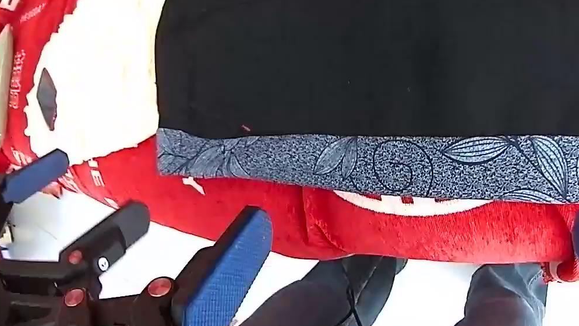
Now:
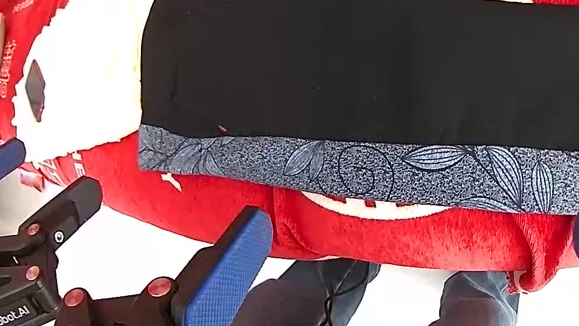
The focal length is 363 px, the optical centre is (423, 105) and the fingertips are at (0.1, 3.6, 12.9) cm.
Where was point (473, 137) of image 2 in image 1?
[514, 127]
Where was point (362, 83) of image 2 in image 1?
[393, 74]
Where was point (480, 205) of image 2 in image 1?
[524, 197]
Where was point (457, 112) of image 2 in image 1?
[494, 103]
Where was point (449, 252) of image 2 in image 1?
[489, 246]
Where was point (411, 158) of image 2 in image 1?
[451, 151]
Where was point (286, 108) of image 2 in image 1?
[313, 105]
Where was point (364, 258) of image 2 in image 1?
[399, 255]
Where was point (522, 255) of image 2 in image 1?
[563, 246]
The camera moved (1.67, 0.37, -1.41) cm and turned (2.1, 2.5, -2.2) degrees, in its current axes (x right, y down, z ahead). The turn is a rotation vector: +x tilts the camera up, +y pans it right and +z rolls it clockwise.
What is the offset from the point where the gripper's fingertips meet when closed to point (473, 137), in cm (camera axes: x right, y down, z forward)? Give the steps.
Same point in image 1: (514, 127)
Lens distortion: too large to triangulate
Depth ≈ 27.7 cm
Right of the camera = (x − centre x) × depth / focal length = (473 − 423) × 27.7 / 363 = 3.8 cm
Down from the camera = (y − centre y) × depth / focal length = (137 − 105) × 27.7 / 363 = 2.4 cm
From the fingertips = (right, down, depth) − fingertips = (3.8, 2.4, 27.7) − (0.1, 3.6, 12.9) = (3.7, -1.2, 14.8) cm
Between the fingers? no
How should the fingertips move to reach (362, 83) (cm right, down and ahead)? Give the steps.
Same point in image 1: (393, 74)
Lens distortion: too large to triangulate
Depth ≈ 29.4 cm
Right of the camera ≈ -5.1 cm
Down from the camera ≈ -1.8 cm
From the fingertips = (right, down, depth) − fingertips = (-5.1, -1.8, 29.4) − (0.1, 3.6, 12.9) = (-5.2, -5.4, 16.5) cm
Between the fingers? no
